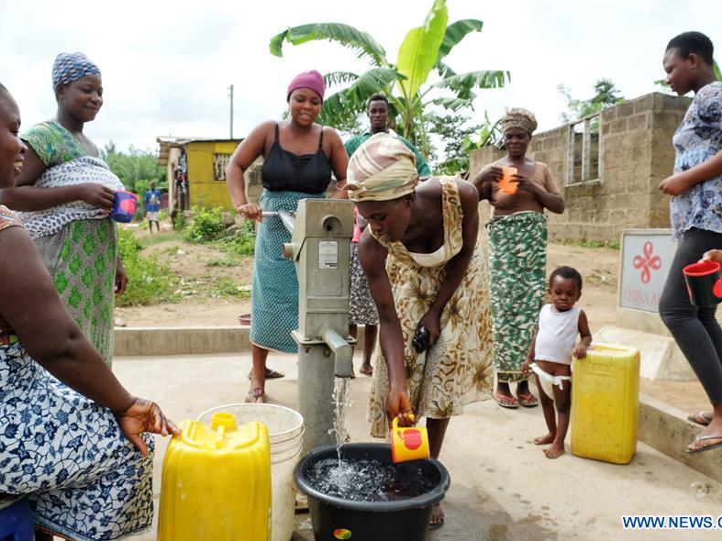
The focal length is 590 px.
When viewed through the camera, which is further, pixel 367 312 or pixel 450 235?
pixel 367 312

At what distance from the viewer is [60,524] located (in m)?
1.44

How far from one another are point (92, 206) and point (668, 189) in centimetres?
254

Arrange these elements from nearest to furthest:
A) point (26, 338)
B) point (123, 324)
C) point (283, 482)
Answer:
1. point (26, 338)
2. point (283, 482)
3. point (123, 324)

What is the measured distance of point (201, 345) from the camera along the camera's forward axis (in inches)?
198

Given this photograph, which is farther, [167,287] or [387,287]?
[167,287]

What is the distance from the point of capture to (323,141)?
10.9ft

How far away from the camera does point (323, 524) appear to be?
1805mm

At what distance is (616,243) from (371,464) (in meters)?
8.18

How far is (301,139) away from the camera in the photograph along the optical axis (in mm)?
3270

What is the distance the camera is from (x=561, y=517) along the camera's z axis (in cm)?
238

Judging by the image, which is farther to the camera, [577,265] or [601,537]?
[577,265]

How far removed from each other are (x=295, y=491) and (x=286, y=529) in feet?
0.42

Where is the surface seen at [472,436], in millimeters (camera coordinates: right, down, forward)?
(611, 905, 3210)

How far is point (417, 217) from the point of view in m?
2.19

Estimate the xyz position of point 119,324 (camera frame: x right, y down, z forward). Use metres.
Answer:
(-2.39, 0.53, 5.76)

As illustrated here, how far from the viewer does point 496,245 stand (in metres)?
3.70

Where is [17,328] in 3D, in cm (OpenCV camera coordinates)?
(-74, 13, 126)

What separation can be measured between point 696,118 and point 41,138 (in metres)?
2.80

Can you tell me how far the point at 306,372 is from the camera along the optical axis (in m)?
2.31

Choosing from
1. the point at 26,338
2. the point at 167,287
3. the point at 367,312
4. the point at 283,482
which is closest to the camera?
the point at 26,338

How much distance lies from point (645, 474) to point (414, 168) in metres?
1.90

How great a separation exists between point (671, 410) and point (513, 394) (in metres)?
1.00
